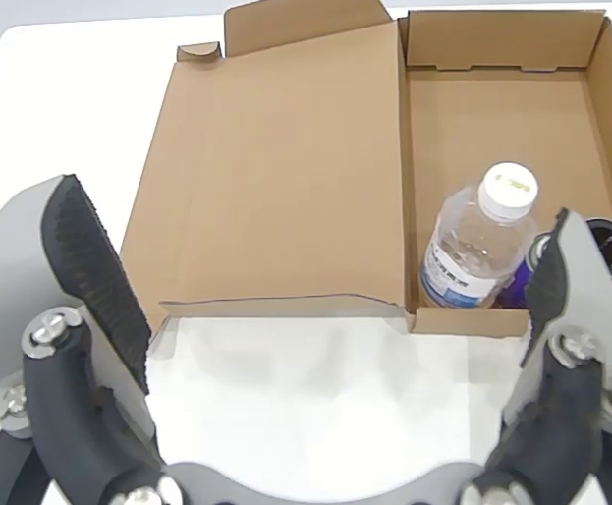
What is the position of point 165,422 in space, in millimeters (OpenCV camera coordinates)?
(-116, 141, 415)

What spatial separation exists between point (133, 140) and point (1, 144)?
0.534ft

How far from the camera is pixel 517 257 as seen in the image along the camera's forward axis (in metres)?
0.298

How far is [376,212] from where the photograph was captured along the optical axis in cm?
39.0

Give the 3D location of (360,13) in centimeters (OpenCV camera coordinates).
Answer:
(5.6, -25.0, 46.4)

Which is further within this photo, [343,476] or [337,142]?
[337,142]

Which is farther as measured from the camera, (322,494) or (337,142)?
(337,142)

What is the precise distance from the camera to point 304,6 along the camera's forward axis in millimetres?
471

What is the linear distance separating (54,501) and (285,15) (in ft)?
1.618

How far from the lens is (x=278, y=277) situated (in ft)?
1.307

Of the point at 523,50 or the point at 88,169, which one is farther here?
the point at 88,169

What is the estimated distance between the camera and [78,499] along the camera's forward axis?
7.3 cm

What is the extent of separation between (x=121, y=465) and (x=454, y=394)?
360 millimetres

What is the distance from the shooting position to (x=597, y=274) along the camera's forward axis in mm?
97

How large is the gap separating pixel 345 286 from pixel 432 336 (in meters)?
0.097

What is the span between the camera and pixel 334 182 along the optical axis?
0.416m

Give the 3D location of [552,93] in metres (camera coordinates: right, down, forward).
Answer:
(0.270, -0.172, 0.478)

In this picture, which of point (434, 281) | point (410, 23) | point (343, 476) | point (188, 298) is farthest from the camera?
point (410, 23)

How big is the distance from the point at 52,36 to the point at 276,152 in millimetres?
390

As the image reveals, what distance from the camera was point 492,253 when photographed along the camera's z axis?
11.42 inches

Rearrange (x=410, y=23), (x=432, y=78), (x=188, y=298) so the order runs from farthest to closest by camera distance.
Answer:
(x=432, y=78) > (x=410, y=23) > (x=188, y=298)

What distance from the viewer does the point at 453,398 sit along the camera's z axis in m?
0.390

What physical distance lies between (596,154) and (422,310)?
26.8 cm
